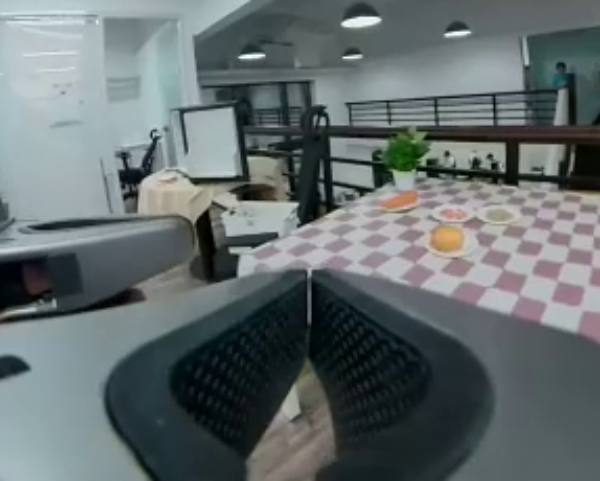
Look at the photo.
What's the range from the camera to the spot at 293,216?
1611 mm, roughly.
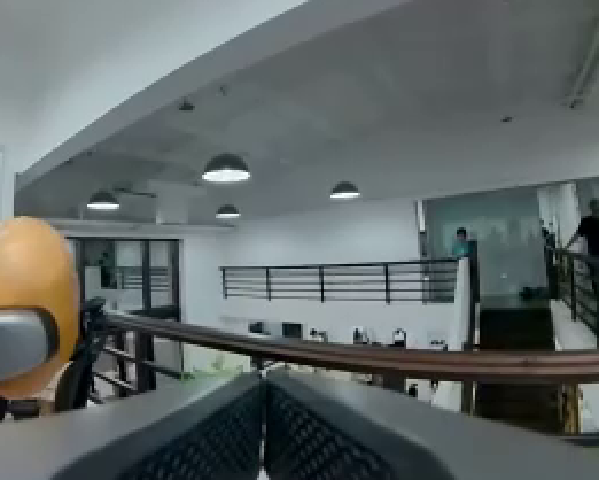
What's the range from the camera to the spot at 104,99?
1761 mm, roughly.
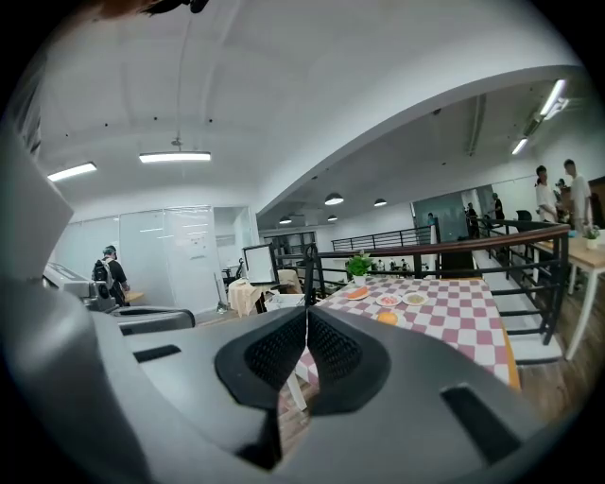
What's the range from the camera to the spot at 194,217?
2719 mm, roughly.
